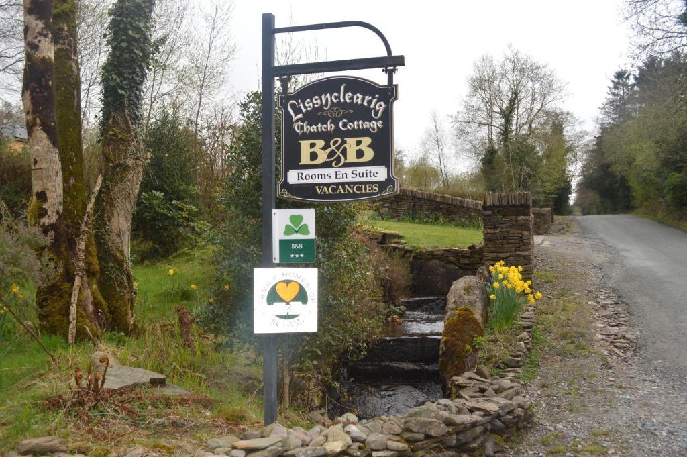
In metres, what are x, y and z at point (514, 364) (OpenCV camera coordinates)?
(2.17, 1.72, 7.11)

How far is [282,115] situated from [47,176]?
3.86 metres

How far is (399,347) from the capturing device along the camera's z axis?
9.91 m

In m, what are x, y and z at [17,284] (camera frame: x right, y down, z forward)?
(-3.32, 0.57, 5.71)

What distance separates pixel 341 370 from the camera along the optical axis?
342 inches

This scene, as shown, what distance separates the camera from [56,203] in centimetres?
680

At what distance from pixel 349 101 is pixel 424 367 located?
6.43m

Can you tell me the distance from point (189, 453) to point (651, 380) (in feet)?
18.2

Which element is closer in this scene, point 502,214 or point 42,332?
point 42,332

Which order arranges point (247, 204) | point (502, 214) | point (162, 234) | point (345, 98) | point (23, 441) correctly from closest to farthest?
point (23, 441) → point (345, 98) → point (247, 204) → point (502, 214) → point (162, 234)

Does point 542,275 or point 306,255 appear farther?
point 542,275

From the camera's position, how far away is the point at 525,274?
10.4m

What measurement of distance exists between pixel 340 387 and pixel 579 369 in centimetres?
342

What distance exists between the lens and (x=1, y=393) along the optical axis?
4.79 m

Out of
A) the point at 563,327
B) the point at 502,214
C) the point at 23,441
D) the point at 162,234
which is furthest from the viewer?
the point at 162,234

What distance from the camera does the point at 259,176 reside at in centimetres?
626

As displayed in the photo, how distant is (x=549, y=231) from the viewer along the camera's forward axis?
25.2 meters

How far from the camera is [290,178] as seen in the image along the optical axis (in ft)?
14.3

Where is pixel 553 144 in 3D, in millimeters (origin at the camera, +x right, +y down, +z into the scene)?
(11986, -4779, 32000)

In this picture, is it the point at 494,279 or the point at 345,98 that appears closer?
the point at 345,98

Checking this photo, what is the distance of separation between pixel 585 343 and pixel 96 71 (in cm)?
1897

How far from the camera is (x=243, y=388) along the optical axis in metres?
6.30

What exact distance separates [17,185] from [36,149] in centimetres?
1048
